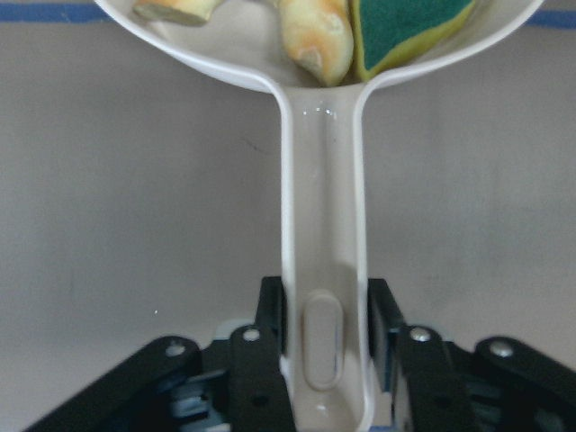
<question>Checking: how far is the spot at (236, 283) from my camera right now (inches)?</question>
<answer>8.9 inches</answer>
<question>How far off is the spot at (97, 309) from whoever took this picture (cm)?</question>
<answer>22.3 centimetres</answer>
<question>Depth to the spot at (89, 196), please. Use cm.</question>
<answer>21.9 centimetres</answer>
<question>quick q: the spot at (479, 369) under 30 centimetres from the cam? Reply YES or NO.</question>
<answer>YES</answer>
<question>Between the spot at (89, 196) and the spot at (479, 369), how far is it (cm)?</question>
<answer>19.8 centimetres</answer>
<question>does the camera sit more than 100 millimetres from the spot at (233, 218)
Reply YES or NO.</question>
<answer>YES</answer>
